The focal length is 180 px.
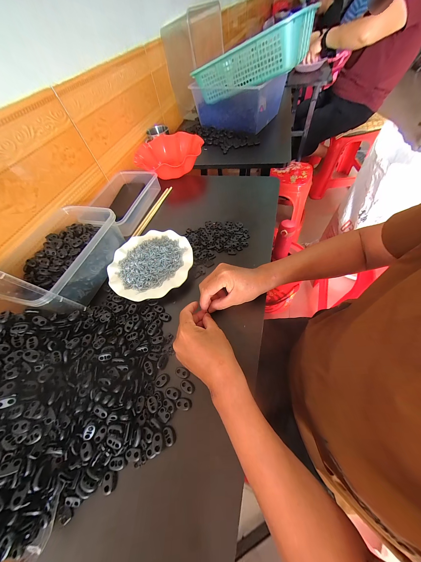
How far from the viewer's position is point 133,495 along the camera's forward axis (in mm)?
228

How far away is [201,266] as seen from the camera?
402 millimetres

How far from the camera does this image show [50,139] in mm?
413

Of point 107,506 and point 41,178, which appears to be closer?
point 107,506

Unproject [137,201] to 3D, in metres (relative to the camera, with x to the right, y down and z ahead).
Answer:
(-0.197, -0.216, 0.498)

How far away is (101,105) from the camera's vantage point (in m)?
0.532

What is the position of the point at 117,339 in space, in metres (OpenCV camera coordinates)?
(-0.158, 0.099, 0.311)

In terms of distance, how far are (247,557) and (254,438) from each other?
0.368 m

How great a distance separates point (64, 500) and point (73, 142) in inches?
26.82

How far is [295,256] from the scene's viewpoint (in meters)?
0.345

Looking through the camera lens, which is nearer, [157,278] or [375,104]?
[157,278]

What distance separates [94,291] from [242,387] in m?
0.350

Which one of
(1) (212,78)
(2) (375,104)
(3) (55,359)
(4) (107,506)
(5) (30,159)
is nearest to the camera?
(4) (107,506)

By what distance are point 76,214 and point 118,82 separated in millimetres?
460

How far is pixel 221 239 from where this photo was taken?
0.429 m

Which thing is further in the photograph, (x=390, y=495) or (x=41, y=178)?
(x=41, y=178)

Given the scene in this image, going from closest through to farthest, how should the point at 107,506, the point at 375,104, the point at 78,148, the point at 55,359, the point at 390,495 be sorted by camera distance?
the point at 390,495 → the point at 107,506 → the point at 55,359 → the point at 78,148 → the point at 375,104

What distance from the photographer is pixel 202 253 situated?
0.416m

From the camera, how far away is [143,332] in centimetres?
32.9

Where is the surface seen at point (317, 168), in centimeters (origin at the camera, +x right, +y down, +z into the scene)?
(87.2, -91.0, 148.9)

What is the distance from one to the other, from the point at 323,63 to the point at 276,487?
5.634 ft

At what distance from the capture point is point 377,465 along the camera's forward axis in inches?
6.60

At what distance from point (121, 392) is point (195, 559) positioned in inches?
7.45
